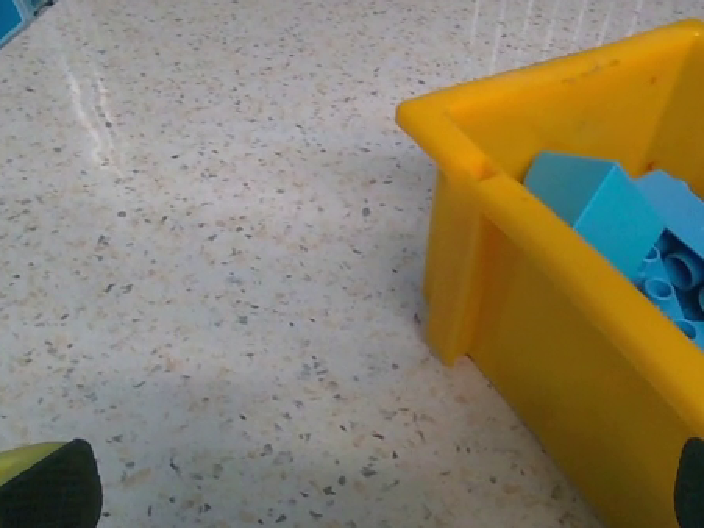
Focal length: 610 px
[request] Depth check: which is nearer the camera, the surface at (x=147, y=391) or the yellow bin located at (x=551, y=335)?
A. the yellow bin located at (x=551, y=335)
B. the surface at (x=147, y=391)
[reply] A
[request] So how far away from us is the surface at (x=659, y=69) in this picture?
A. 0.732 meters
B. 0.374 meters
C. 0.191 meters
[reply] C
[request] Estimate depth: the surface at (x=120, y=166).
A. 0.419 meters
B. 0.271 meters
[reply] B
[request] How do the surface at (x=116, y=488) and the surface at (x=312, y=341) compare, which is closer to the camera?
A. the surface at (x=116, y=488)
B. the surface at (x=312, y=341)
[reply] A
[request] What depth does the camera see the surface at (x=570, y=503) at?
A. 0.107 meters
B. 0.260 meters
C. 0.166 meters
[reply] C
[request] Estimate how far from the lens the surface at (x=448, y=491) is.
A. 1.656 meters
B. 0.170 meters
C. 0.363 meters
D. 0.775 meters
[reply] B
